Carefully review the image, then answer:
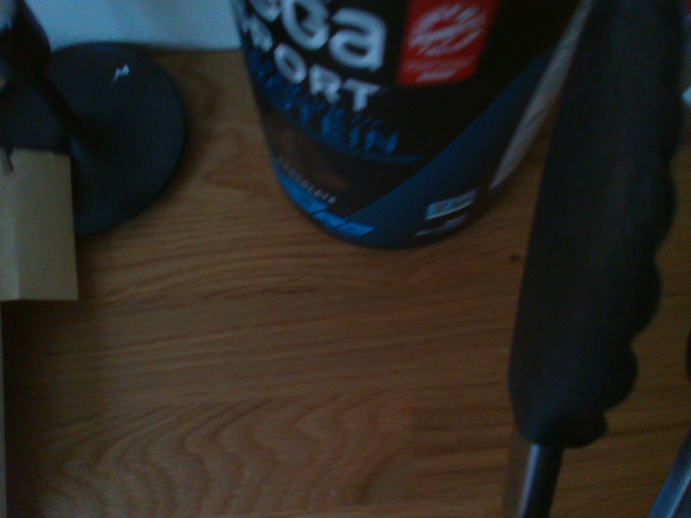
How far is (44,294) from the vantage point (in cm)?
29.0

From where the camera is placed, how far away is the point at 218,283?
1.029ft

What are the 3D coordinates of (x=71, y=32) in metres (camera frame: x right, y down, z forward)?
(-0.143, -0.114, 0.343)

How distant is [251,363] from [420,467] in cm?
8.9

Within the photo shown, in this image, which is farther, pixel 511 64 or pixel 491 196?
pixel 491 196

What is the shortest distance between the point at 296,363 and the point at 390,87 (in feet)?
0.521

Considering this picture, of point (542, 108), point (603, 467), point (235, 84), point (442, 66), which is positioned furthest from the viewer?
point (235, 84)

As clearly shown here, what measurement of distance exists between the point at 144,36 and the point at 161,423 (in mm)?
199

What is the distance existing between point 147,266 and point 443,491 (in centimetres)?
17.1

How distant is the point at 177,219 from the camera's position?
32.2 centimetres

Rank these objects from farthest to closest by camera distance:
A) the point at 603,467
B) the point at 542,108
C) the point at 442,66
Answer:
the point at 603,467 → the point at 542,108 → the point at 442,66

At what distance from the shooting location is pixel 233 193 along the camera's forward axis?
0.327 meters

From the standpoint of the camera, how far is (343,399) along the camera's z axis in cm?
29.9

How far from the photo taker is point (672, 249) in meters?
0.320

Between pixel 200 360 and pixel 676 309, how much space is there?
0.736 feet

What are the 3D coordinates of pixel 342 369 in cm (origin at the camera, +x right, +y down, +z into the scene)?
(-0.2, 5.4, 30.3)

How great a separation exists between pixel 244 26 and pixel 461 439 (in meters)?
0.198

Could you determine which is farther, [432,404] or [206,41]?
[206,41]

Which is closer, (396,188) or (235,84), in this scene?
(396,188)

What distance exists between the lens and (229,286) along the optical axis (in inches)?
12.33

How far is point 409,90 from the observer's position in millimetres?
184

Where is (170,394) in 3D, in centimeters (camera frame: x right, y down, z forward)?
(-8.1, 6.5, 30.0)

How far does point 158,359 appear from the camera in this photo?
0.997ft
